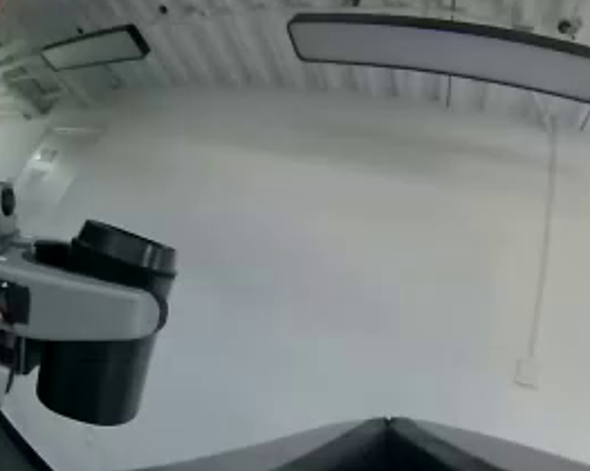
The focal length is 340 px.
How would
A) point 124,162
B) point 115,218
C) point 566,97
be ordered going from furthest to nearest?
point 124,162 → point 115,218 → point 566,97

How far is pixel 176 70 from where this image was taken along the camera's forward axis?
91.55 inches

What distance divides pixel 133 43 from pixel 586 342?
8.242 ft

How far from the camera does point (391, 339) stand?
119.8 centimetres

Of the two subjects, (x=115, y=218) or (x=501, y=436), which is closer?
(x=501, y=436)

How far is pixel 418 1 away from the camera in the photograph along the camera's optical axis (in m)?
1.232

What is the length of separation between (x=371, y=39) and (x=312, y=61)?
28.9 cm

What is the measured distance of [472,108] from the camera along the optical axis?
5.112ft

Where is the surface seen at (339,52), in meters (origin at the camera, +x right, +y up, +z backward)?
(0.142, 0.703, -1.231)

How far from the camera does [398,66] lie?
116.0 cm

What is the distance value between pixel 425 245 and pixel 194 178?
4.224ft

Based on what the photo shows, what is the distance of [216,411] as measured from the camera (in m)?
1.306

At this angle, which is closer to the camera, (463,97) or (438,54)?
(438,54)

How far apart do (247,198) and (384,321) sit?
2.973 feet

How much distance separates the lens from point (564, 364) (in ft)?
3.023

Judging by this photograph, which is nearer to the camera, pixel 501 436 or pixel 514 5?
pixel 501 436

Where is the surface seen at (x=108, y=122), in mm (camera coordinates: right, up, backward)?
(-1431, 844, -2531)

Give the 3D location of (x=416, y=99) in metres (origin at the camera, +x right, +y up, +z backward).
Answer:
(0.620, 0.750, -1.695)

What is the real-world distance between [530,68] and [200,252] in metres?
1.571

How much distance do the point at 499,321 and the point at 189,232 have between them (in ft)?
4.863

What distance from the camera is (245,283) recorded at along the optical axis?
4.970 ft

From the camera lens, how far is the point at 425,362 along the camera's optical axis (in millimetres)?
1118

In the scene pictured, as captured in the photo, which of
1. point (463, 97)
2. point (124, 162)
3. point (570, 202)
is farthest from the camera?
point (124, 162)
